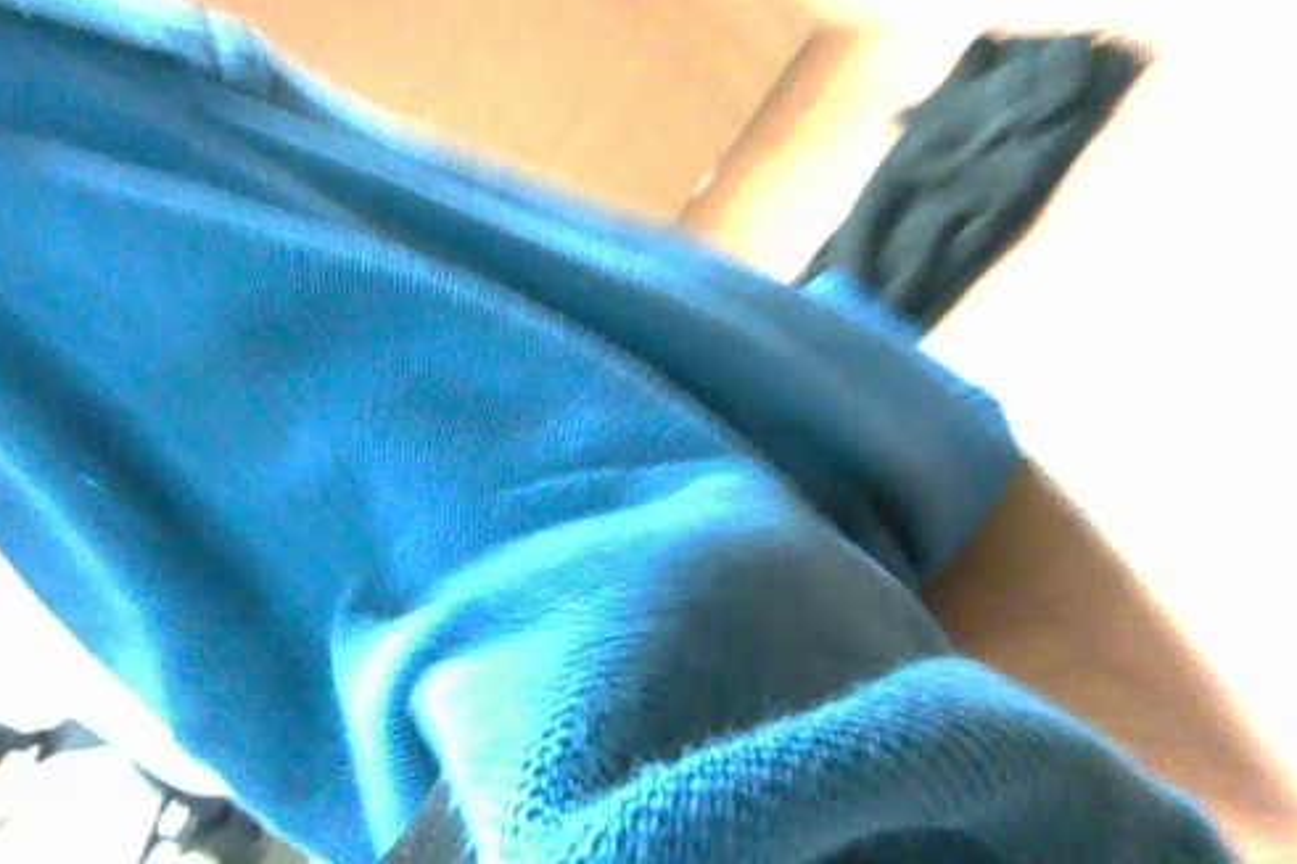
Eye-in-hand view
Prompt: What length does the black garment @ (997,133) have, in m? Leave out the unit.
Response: 0.170

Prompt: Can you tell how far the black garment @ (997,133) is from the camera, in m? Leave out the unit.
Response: 0.474

